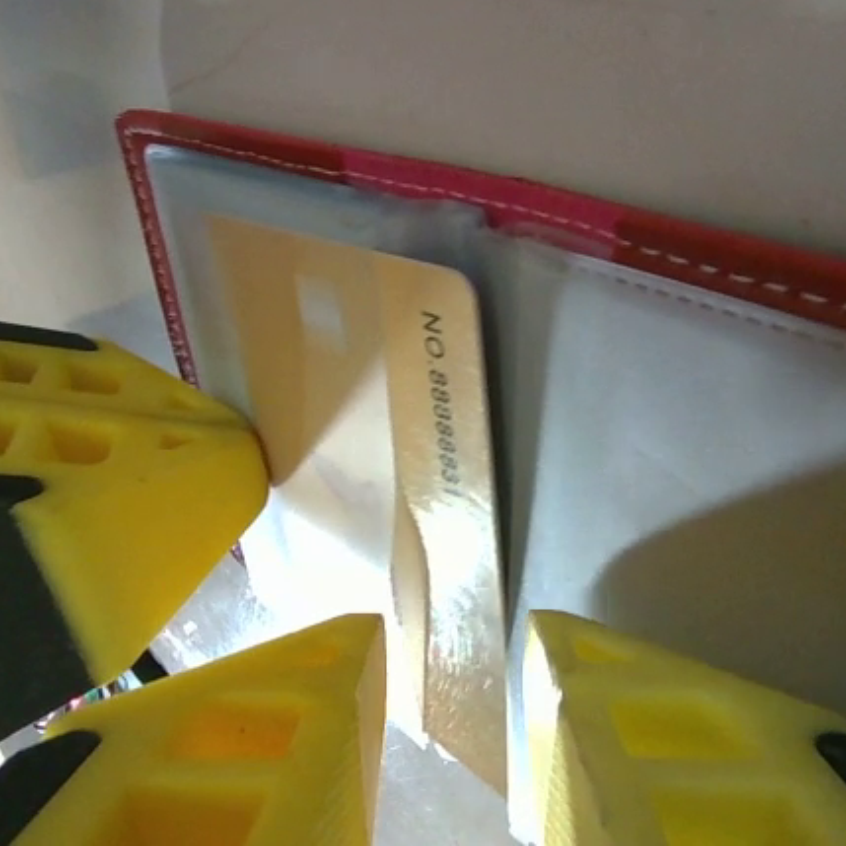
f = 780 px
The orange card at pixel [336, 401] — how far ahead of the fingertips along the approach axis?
About 0.9 inches along the axis.

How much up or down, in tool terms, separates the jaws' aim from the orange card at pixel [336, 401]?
Estimate: 0.8 inches up.

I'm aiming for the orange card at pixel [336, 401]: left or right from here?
Left, no doubt.

